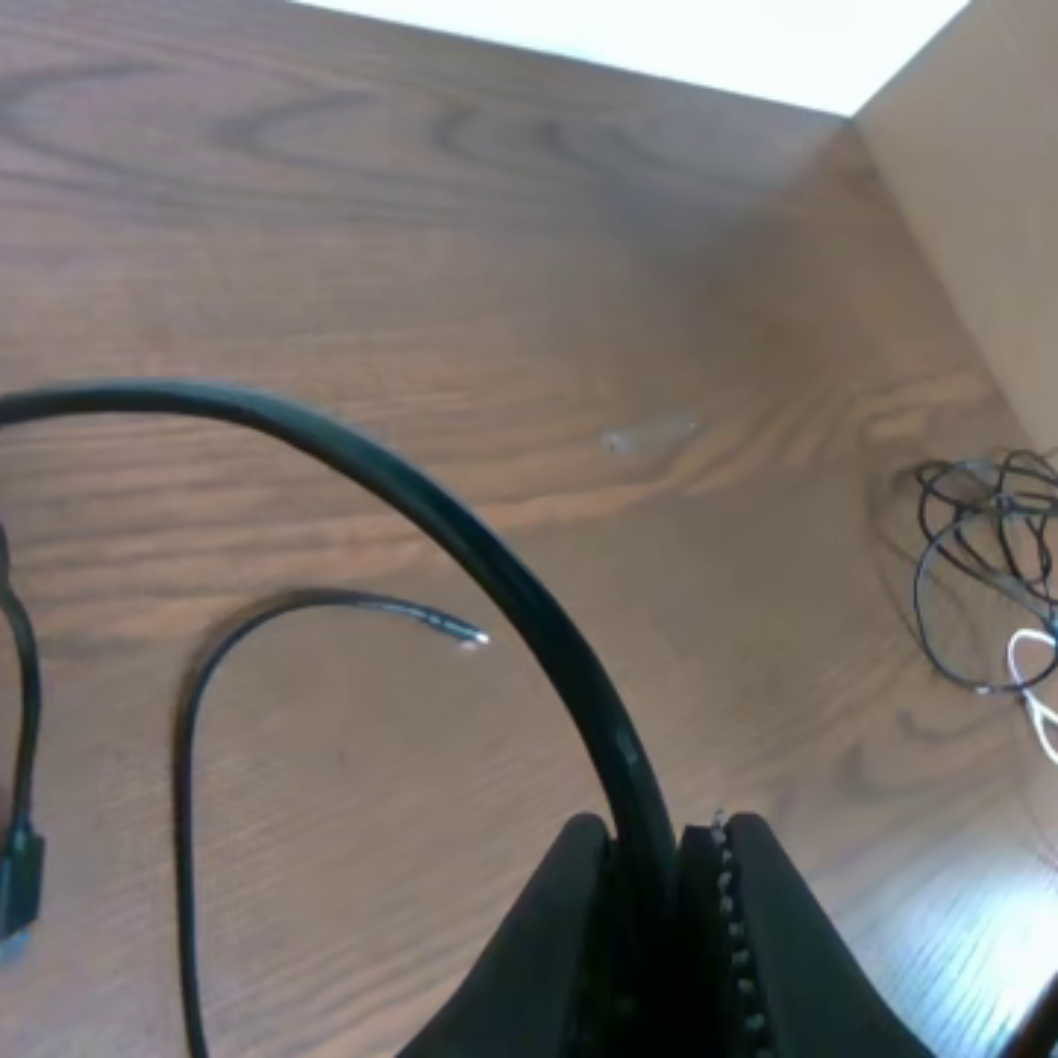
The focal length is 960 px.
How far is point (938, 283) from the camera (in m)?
0.967
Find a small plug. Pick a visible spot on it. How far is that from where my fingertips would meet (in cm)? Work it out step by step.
Where the fingertips would meet: pixel (659, 867), depth: about 9.5 cm
Small plug: pixel (24, 850), depth: about 30.7 cm
Ahead = object depth - fingertip depth = 30.7 - 9.5 = 21.2 cm
Right of the fingertips: about -20.8 cm
Down from the fingertips: about 7.1 cm
Straight-line distance = sqrt(ahead^2 + right^2 + down^2) = sqrt(21.2^2 + (-20.8)^2 + 7.1^2) = 30.5 cm
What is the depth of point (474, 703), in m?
0.436
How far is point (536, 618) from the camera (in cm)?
9.8
